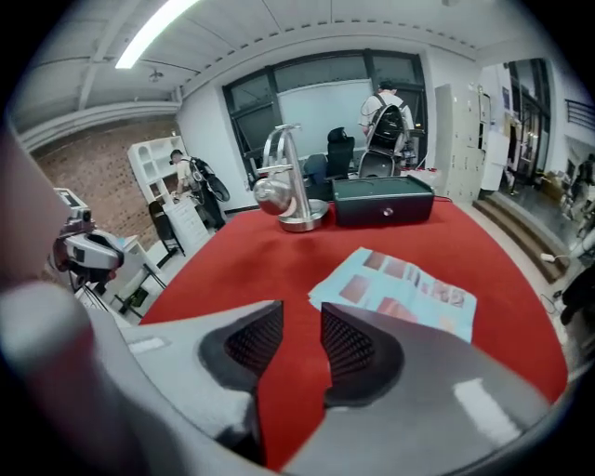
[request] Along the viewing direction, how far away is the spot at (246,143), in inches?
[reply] 95.0 in
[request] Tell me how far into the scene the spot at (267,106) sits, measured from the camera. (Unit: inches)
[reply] 75.8 in
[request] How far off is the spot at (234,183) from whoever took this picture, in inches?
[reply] 99.5 in
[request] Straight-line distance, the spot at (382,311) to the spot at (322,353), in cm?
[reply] 8.7 cm
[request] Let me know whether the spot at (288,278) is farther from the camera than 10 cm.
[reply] yes
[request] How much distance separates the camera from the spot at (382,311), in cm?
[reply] 14.4 cm
